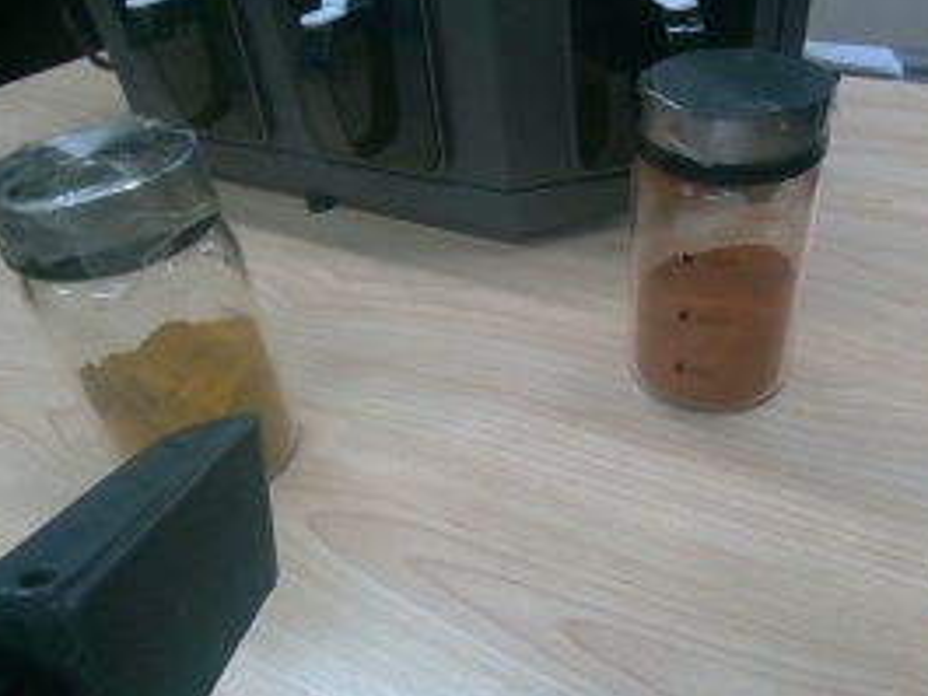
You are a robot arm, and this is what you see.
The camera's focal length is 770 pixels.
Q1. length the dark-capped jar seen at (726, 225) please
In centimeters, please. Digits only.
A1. 11.3

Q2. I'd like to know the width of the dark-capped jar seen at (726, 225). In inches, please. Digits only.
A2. 2.0

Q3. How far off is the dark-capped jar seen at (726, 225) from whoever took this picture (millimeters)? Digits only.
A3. 217

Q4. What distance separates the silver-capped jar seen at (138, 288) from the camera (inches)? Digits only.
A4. 7.7

